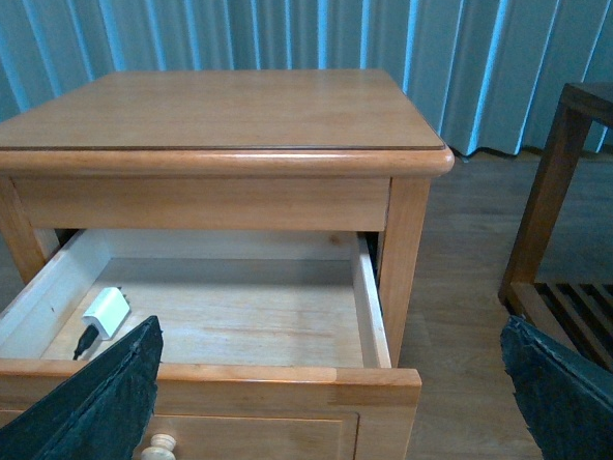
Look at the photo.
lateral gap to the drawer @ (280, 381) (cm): left 1.5
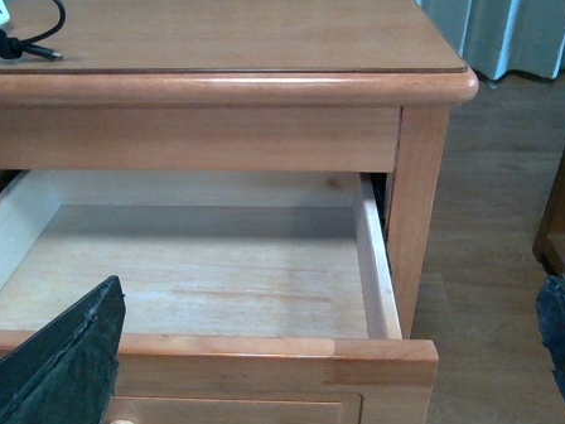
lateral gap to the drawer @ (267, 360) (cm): left 1.6
